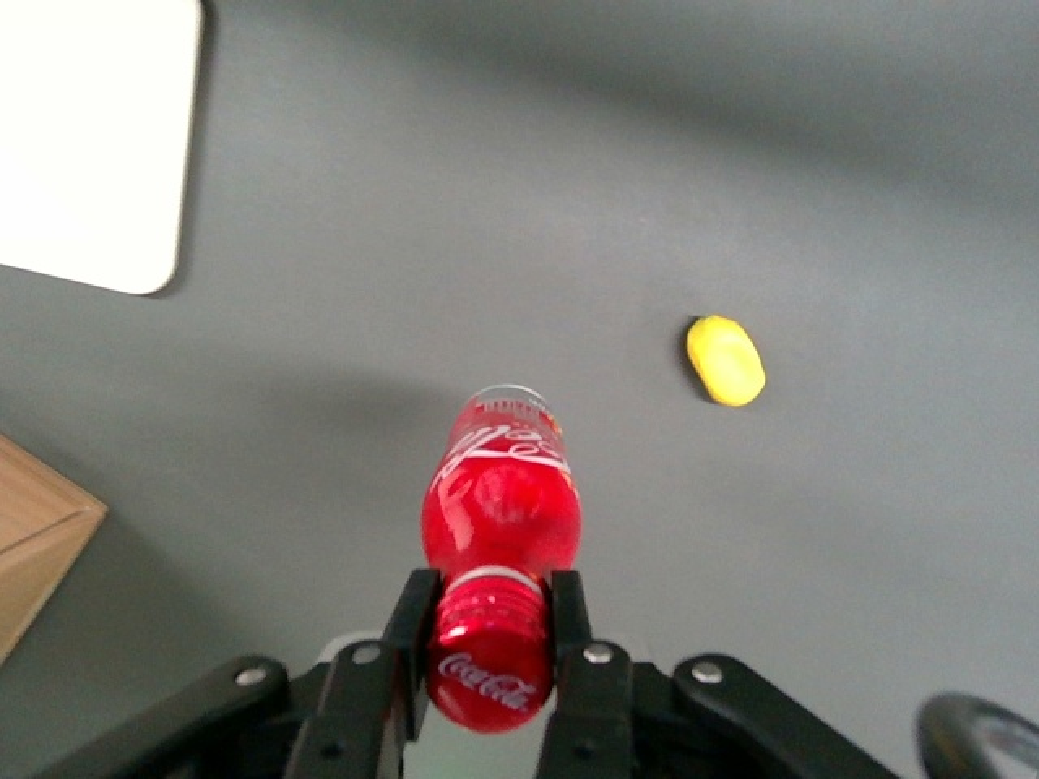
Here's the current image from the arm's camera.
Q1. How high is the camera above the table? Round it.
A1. 0.56 m.

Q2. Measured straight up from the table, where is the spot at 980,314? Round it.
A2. 0.00 m.

